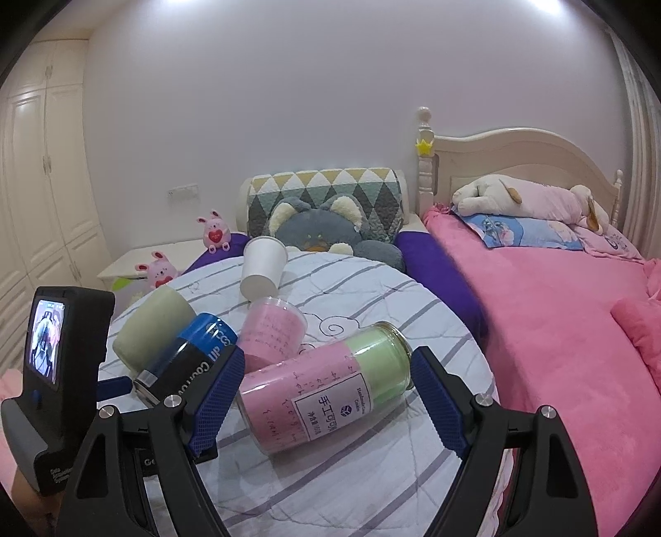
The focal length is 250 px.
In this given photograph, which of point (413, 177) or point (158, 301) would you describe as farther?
point (413, 177)

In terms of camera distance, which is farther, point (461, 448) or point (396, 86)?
point (396, 86)

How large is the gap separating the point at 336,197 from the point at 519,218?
2.556 ft

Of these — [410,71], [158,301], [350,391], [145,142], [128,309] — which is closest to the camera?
[350,391]

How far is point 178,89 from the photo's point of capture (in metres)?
0.866

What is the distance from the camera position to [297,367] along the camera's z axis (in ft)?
0.550

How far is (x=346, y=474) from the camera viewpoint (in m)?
0.147

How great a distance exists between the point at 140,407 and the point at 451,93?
1.395 metres

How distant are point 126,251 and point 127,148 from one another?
75.7cm

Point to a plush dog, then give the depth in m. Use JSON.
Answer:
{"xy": [529, 198], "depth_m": 0.812}

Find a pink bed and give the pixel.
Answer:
(550, 314)

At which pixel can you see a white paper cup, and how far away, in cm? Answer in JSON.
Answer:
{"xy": [262, 269], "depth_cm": 33.4}

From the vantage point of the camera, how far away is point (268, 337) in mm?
217

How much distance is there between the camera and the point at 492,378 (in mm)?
210

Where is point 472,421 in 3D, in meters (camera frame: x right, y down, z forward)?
(0.049, 0.046, 0.066)

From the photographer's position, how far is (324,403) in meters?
0.153

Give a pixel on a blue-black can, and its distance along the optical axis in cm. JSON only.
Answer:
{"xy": [186, 355], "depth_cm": 19.2}

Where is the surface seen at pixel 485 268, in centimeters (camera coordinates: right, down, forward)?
(47.3, -4.3, 65.3)

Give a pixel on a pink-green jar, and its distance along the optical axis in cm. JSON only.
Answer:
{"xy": [322, 388], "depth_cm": 15.6}

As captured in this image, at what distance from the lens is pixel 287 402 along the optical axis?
0.488 ft

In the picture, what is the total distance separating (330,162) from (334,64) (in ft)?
1.587

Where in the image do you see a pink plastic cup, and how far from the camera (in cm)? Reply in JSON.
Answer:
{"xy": [271, 333], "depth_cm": 22.1}

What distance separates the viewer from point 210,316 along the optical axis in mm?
233
